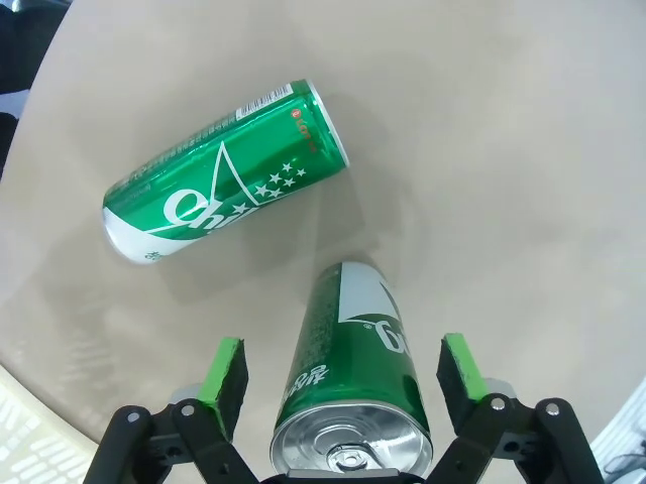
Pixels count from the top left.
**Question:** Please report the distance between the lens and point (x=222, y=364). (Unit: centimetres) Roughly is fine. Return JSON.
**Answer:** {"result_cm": 12}

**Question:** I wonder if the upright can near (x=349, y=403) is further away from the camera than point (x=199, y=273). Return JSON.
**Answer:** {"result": false}

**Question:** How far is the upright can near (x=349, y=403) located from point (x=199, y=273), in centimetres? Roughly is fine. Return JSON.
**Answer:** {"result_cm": 16}

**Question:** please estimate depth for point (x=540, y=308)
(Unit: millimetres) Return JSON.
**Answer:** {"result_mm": 220}

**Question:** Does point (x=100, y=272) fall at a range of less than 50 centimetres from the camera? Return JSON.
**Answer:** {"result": true}

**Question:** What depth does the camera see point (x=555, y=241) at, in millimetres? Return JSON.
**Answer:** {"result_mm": 209}

